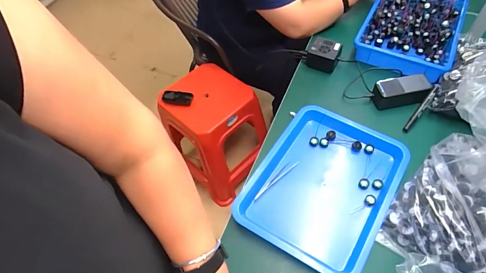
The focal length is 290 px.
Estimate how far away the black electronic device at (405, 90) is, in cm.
70.3
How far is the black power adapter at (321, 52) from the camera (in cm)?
78.6
